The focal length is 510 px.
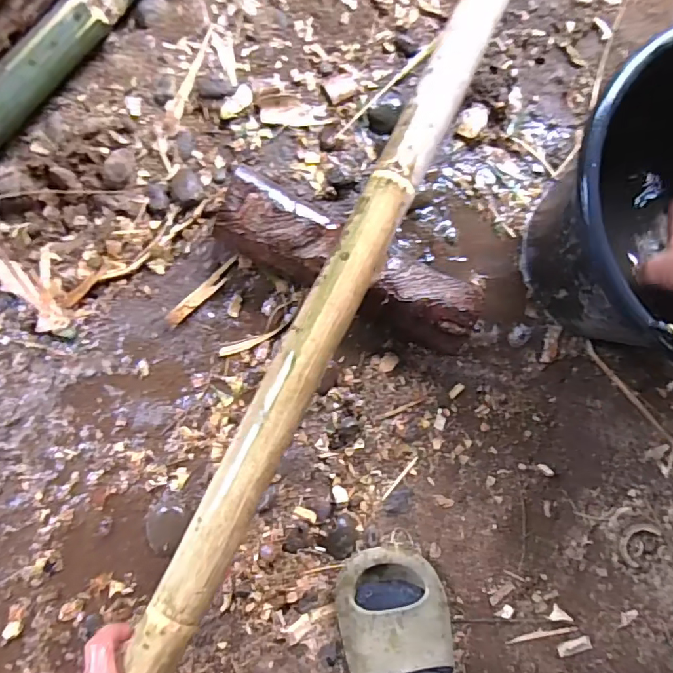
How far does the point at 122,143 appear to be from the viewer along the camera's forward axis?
520mm

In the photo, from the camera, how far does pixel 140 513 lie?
490 mm

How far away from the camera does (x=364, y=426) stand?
534 mm

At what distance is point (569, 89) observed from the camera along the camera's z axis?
0.61m

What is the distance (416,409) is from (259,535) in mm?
210

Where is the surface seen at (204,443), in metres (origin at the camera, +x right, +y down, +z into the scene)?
(-0.132, 0.109, 0.508)

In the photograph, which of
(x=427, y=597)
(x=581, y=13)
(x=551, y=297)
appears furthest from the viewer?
(x=581, y=13)

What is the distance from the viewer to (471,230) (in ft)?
1.91

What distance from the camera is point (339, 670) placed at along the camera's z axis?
0.50 metres

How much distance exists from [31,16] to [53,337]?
27.3 centimetres

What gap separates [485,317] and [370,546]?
280 mm

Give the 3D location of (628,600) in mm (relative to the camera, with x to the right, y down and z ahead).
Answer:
(342, 309, 562)

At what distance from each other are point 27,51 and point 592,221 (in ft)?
1.60

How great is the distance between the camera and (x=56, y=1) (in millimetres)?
471

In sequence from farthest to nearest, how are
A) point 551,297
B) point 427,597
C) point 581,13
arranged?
point 581,13
point 551,297
point 427,597

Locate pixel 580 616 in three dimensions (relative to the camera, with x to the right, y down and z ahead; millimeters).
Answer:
(280, 321, 550)

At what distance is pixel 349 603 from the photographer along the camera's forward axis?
48.2 cm

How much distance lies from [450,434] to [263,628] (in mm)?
279

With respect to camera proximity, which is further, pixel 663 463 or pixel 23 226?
pixel 663 463

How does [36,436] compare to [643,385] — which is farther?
[643,385]

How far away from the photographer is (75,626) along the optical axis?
471 millimetres

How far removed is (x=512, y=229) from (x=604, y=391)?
0.708 ft

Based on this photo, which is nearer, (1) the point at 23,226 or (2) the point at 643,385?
(1) the point at 23,226
